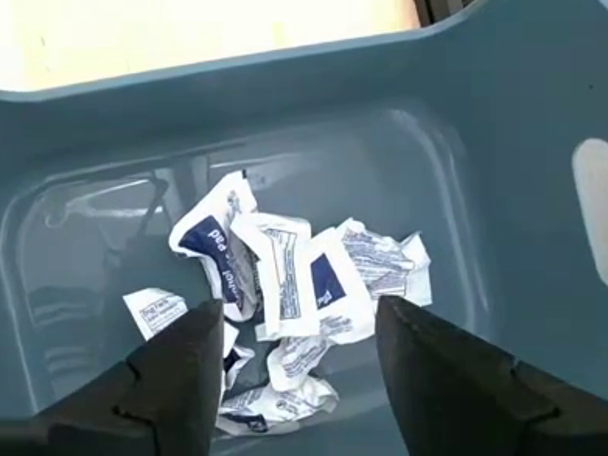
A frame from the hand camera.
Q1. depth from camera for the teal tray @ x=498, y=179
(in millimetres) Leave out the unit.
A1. 191

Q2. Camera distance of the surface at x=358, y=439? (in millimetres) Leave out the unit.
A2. 171

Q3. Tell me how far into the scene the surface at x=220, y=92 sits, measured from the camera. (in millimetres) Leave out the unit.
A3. 150

